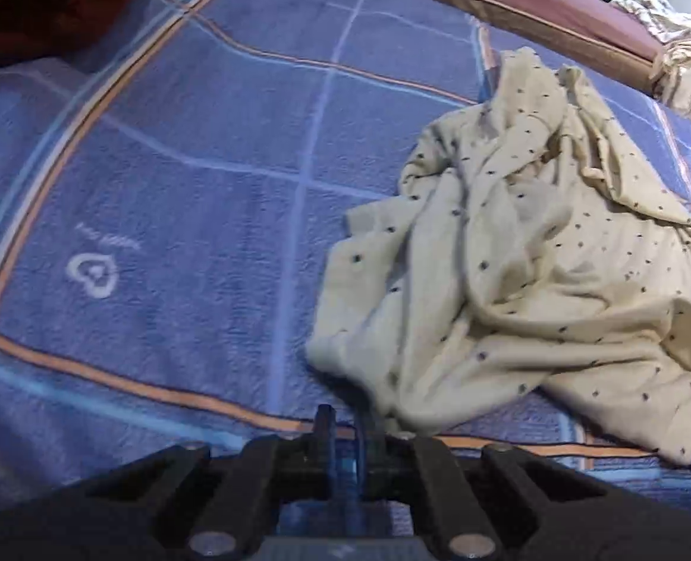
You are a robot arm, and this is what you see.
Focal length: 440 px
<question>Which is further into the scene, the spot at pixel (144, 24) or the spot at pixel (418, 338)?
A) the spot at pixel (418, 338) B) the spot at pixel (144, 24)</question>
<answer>B</answer>
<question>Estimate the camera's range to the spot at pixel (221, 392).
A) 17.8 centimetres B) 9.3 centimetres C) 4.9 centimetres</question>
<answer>A</answer>
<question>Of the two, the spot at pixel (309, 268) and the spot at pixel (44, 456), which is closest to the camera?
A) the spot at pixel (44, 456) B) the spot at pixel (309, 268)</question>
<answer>A</answer>
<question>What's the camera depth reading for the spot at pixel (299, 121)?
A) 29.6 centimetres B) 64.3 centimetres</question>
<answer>A</answer>
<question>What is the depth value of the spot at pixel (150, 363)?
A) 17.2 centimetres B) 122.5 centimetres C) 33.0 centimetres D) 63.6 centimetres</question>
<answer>A</answer>
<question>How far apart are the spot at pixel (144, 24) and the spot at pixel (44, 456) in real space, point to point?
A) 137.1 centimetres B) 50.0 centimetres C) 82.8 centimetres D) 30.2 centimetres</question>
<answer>D</answer>
